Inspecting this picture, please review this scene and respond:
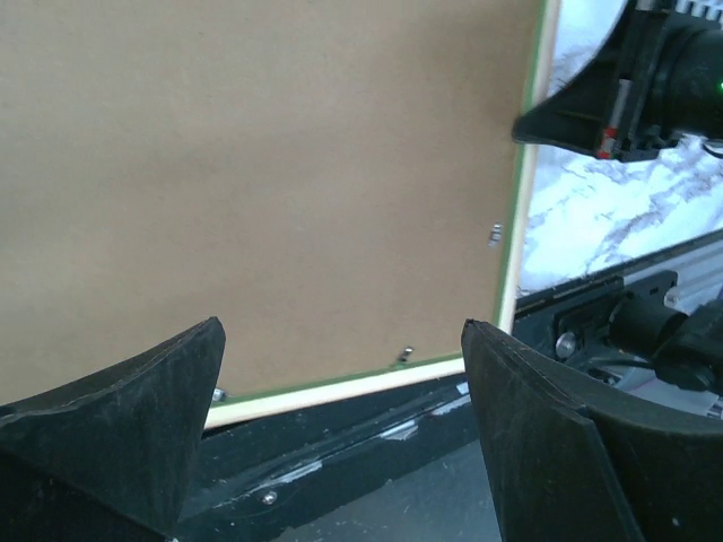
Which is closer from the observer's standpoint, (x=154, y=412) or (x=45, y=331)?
(x=154, y=412)

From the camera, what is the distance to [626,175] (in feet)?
1.490

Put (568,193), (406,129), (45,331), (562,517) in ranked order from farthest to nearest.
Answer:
(568,193)
(406,129)
(45,331)
(562,517)

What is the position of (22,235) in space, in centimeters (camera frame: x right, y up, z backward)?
(-19.3, 2.3, -24.7)

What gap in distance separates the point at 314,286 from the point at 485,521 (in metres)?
0.374

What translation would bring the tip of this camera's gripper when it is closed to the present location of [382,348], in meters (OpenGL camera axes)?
(0.022, -0.042, -0.228)

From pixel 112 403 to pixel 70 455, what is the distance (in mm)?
13

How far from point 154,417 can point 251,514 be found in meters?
0.319

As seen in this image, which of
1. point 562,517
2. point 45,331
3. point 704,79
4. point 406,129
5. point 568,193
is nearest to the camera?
point 562,517

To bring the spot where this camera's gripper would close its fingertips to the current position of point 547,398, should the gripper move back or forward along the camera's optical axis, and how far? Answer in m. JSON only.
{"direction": "back", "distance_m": 0.065}

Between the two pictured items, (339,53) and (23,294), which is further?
(339,53)

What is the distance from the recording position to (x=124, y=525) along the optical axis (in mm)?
87

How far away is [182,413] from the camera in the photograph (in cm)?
11.4

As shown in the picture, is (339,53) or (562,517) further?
(339,53)

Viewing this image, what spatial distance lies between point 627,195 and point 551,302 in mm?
140

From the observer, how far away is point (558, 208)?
424 mm

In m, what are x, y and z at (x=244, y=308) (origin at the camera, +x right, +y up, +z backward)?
(-0.086, -0.023, -0.316)

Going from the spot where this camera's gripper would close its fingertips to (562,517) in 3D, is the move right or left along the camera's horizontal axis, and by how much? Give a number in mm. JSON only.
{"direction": "right", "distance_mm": 42}

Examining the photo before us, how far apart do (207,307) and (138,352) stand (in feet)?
0.173

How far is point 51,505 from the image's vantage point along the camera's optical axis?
0.067m

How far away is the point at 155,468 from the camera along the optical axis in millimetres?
99

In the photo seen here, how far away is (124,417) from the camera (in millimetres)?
87

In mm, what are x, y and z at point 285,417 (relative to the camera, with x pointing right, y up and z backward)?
(-64, -114, -358)

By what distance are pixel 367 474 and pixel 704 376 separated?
0.316 metres

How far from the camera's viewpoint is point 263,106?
0.929 ft

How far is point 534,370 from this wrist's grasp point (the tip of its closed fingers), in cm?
6.9

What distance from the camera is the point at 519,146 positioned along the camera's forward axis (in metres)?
0.374
